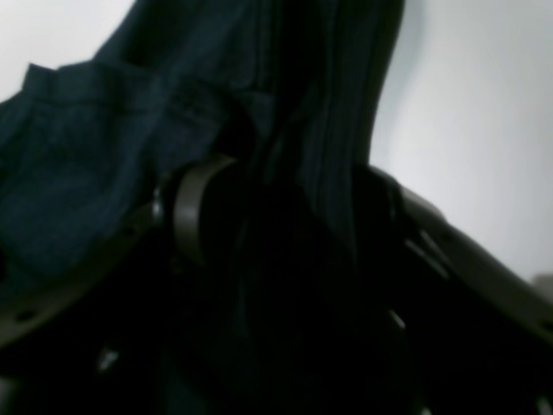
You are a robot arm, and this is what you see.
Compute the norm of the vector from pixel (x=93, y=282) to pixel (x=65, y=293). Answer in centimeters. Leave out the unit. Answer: 0.5
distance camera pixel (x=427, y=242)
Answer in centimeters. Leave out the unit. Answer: 7.3
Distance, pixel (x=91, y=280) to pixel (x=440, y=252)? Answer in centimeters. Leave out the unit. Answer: 7.4
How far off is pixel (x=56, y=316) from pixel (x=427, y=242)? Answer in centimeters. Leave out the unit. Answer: 7.6
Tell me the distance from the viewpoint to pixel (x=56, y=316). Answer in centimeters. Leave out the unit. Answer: 5.4
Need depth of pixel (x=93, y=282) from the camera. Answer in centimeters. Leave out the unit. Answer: 6.3
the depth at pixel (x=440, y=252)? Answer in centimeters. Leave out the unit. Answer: 7.0
